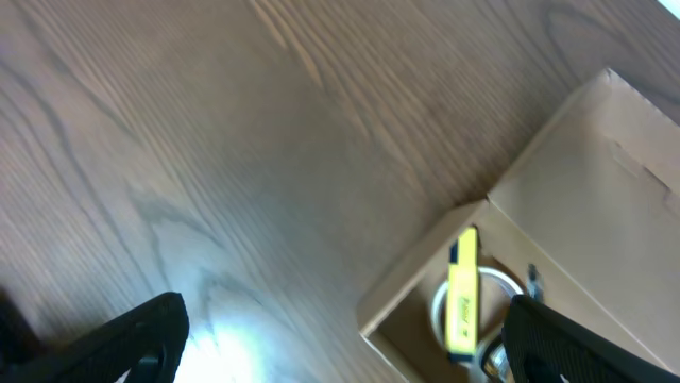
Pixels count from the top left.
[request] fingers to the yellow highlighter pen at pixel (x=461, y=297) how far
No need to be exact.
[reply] roughly 23cm
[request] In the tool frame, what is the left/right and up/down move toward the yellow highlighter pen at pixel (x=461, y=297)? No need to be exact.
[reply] right by 10cm; down by 14cm
